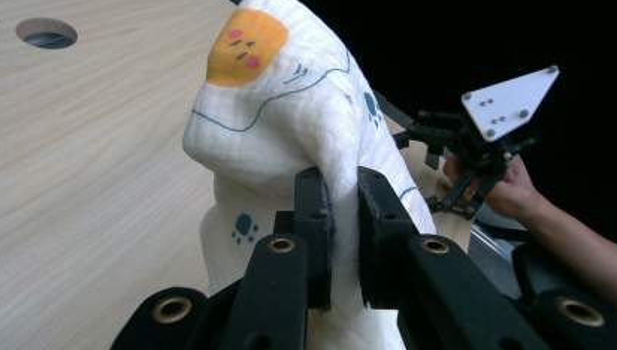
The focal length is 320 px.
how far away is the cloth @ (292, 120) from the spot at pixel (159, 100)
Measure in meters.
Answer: 0.284 meters.
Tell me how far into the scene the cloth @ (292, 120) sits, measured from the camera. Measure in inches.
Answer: 4.2 inches.
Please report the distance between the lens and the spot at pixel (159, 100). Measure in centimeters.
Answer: 33.9 centimeters.
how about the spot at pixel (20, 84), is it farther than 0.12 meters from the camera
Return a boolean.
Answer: True
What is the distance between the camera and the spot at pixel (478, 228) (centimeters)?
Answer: 134.1 centimeters.
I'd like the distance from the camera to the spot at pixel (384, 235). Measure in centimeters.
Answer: 7.7 centimeters.
